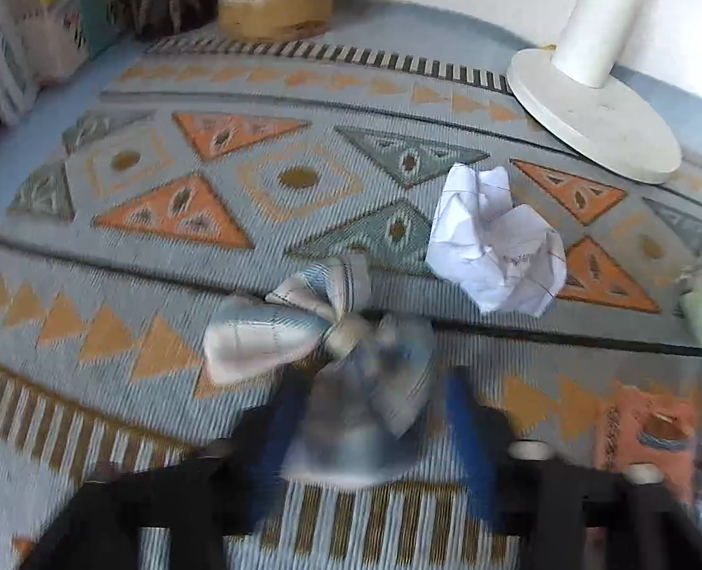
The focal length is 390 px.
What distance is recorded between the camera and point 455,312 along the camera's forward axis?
13.8cm

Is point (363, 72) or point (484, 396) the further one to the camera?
point (363, 72)

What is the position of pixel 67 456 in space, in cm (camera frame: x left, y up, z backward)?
(9.7, -5.8, -9.8)

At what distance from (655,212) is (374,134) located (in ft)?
0.57

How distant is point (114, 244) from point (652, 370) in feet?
0.77

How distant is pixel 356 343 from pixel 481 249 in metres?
0.05

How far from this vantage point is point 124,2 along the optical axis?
22.8 centimetres

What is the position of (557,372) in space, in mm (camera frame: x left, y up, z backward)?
(-75, -33, -128)

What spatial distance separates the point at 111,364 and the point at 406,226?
4.90 inches

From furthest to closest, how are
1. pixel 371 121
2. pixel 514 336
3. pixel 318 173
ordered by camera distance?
pixel 371 121 → pixel 318 173 → pixel 514 336

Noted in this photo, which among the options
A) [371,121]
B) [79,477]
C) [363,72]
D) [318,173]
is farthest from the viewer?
[363,72]

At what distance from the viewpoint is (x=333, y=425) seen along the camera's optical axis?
0.11 metres

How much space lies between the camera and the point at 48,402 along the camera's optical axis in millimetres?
106

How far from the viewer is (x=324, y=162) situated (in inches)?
6.81

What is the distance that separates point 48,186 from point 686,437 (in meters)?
0.31

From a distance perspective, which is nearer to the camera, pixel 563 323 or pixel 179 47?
pixel 563 323

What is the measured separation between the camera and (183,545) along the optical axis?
51 mm

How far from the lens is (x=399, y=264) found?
5.79 inches

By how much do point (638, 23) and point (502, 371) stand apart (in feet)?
1.12

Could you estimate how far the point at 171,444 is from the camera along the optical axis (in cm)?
10.6

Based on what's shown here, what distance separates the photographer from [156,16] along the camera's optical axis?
0.749ft

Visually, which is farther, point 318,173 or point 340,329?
point 318,173

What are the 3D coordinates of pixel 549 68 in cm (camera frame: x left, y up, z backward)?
(-14.3, 15.8, -22.8)
